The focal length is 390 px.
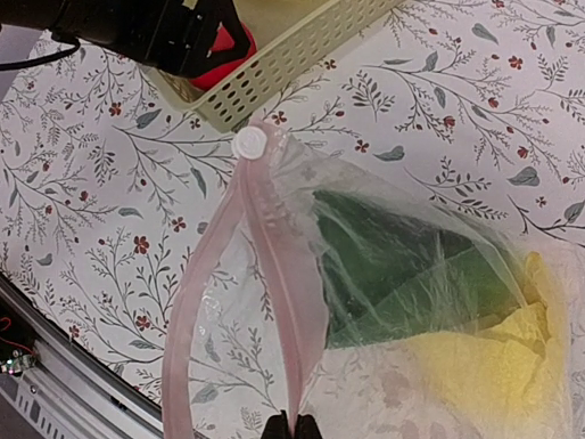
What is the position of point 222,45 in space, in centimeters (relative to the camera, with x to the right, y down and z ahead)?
(-5.6, -14.1, 28.9)

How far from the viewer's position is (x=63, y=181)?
397mm

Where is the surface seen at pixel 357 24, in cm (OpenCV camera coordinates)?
(6.5, -19.3, 34.9)

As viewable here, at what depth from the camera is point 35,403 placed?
358mm

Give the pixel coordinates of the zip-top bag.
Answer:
(468, 415)

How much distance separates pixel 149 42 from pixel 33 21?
78 mm

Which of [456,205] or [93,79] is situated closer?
[456,205]

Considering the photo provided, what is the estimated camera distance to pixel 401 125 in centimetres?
34.3

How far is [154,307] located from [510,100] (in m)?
0.40

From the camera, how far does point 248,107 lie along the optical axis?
35.4cm

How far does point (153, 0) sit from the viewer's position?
8.61 inches

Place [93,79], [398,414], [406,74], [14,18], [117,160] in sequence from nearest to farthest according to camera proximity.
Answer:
[14,18]
[398,414]
[406,74]
[117,160]
[93,79]

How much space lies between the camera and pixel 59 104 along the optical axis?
42.0 cm

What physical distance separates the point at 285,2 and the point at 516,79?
0.26m

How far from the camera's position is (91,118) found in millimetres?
405

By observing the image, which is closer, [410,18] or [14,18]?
[14,18]

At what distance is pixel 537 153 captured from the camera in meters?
0.32

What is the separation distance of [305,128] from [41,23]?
0.801 ft
